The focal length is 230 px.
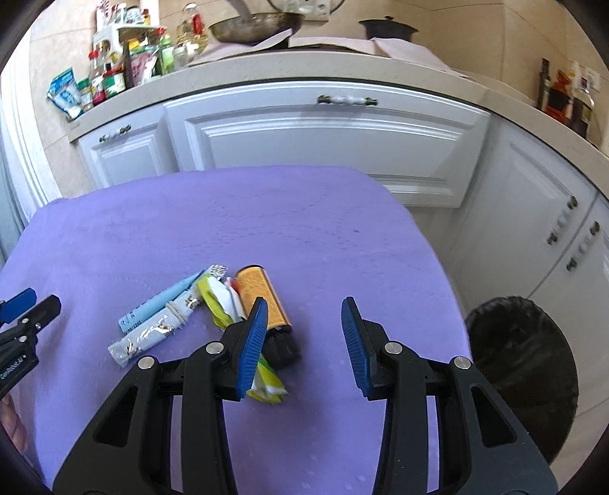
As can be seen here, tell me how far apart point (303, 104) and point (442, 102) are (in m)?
0.315

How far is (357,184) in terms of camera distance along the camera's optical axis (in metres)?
0.282

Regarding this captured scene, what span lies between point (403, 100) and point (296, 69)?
0.758 ft

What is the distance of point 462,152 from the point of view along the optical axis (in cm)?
47.1

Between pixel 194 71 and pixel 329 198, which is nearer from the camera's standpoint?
pixel 329 198

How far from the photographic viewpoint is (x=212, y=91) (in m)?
0.379

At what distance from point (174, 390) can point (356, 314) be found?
3.20 inches

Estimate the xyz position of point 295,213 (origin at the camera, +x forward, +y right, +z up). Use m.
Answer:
(0.237, -0.010, 0.033)

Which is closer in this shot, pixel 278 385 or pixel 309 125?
pixel 278 385

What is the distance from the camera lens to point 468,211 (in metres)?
0.594

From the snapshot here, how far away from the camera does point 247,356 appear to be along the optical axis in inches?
3.19

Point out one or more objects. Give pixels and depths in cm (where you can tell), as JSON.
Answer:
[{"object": "black cap", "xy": [281, 350], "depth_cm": 12.2}, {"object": "silver tube", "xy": [152, 335], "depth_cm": 12.6}, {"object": "purple tablecloth", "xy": [304, 228], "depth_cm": 22.0}, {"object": "light blue tube", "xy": [160, 304], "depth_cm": 14.4}, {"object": "black-lined trash bin", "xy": [525, 365]}, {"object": "yellow-green wrapper", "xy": [214, 301], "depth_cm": 14.1}]

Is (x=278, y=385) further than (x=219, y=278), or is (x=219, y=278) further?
(x=219, y=278)

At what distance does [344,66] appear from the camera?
373mm

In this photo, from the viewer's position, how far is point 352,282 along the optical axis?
17.4 cm

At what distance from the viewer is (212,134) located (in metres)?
0.440

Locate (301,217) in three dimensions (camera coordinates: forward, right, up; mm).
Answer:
(232, -4, 28)

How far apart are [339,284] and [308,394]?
0.277ft
